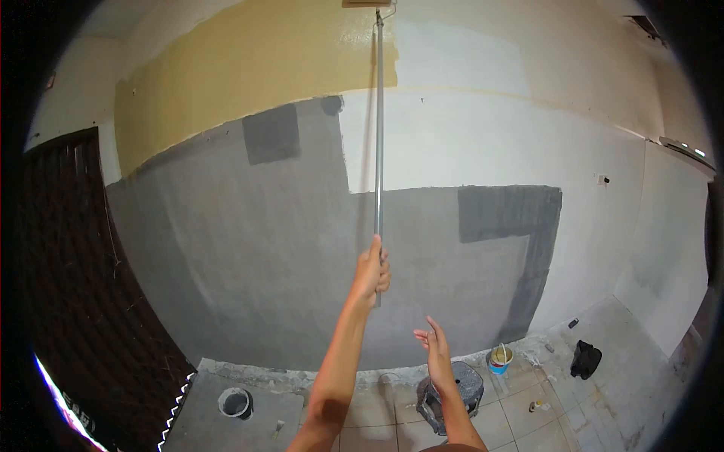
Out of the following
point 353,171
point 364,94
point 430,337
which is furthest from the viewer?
point 353,171

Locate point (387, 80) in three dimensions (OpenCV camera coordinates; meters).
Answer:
(0.086, -0.694, 0.885)

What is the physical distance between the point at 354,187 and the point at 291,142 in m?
0.379

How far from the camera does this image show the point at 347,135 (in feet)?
3.261

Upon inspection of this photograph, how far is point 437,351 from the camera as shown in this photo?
419 mm

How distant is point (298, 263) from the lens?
1296 millimetres

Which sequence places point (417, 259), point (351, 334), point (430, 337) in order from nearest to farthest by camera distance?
point (351, 334), point (430, 337), point (417, 259)

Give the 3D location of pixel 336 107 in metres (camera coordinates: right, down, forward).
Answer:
(-0.147, -0.574, 0.942)

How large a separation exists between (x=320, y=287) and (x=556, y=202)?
1599 millimetres

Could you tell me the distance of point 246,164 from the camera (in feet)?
3.399

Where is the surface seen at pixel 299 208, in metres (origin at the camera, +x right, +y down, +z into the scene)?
(-0.349, -0.125, 1.147)

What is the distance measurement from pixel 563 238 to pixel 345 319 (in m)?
1.639

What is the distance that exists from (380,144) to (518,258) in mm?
1262

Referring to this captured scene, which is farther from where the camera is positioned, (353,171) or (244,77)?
(244,77)

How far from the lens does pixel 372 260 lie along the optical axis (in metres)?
0.448

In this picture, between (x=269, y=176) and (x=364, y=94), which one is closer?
(x=364, y=94)

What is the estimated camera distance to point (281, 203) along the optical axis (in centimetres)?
113.8

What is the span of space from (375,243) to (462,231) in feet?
2.909

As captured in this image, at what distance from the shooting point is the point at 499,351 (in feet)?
4.846

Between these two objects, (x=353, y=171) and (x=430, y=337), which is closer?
(x=430, y=337)

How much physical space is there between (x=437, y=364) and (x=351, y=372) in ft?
0.564

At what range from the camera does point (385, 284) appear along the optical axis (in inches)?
18.19

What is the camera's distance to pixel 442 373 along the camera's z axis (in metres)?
0.389
